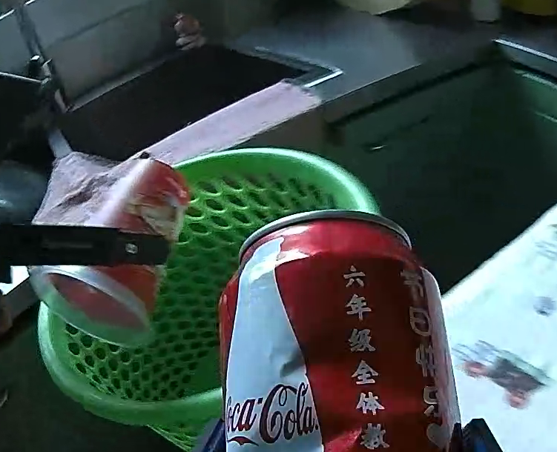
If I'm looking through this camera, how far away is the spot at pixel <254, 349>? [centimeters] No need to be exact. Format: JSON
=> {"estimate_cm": 10}
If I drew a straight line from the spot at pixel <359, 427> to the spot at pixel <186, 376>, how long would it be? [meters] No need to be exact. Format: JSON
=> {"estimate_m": 0.45}
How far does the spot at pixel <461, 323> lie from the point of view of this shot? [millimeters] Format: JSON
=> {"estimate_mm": 251}
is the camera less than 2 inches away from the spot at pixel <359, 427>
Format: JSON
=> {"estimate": false}
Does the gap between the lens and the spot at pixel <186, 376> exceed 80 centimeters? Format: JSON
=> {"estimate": false}
